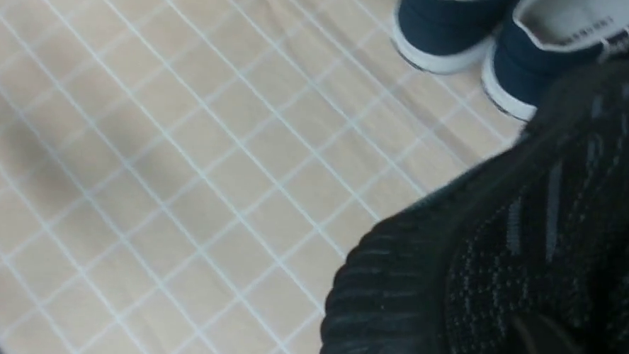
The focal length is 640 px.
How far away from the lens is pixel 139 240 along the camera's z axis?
49.2 cm

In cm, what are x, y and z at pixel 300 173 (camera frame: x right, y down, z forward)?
(-1.1, -0.3, 50.1)

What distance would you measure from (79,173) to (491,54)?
32.6cm

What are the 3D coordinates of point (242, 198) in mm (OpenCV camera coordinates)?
(-56, 17, 497)

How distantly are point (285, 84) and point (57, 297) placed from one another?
24.3 cm

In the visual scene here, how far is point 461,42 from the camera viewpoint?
0.409 metres

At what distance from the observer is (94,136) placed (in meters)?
0.525

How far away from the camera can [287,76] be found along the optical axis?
532mm

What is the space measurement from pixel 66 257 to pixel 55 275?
0.63 inches

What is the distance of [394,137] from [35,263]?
0.295 m

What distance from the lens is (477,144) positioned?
1.641 ft

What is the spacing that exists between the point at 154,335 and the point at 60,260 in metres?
0.097

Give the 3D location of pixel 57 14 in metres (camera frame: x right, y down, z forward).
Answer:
(-0.224, -0.141, 0.569)

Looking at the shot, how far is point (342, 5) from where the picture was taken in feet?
1.817

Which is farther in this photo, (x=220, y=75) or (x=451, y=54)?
(x=220, y=75)

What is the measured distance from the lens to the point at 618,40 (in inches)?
14.80

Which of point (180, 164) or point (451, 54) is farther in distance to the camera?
point (180, 164)

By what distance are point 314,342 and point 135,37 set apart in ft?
0.984

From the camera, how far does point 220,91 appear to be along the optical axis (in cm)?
53.2

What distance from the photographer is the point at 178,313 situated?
1.543 feet
